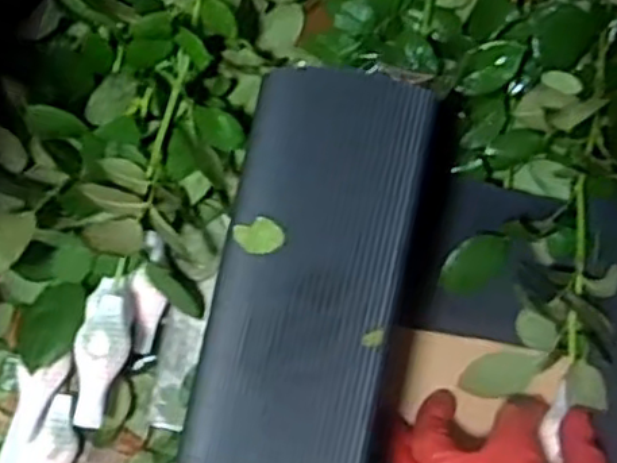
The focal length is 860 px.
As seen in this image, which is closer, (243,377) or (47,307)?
(243,377)

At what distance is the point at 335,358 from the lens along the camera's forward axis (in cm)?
40.8

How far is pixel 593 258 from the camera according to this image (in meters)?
0.534

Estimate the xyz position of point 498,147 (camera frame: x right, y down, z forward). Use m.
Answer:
(0.125, -0.055, 0.569)

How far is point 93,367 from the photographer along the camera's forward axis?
52.9 cm

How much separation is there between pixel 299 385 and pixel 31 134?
10.82 inches

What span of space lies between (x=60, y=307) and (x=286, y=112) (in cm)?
22.5

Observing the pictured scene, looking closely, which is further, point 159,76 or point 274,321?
point 159,76

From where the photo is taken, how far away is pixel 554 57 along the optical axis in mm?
588

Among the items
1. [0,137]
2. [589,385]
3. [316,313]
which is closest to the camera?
[316,313]

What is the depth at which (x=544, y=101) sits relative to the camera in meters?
0.577

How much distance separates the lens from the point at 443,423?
0.501m

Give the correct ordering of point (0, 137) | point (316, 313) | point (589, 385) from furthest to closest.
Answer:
1. point (0, 137)
2. point (589, 385)
3. point (316, 313)

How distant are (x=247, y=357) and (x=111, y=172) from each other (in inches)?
7.38

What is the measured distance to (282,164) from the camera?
1.402 feet

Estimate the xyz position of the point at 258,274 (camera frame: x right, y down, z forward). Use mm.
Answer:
(-24, 21, 421)

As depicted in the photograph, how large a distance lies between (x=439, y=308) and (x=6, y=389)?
0.968 feet

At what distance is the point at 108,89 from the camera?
1.830 feet

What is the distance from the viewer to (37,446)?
55.3 centimetres

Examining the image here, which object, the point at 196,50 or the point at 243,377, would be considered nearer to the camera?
the point at 243,377

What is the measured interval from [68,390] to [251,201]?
0.736ft

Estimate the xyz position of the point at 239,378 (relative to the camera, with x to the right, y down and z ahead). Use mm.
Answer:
(-33, 71, 415)

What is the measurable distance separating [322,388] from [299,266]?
2.28 inches
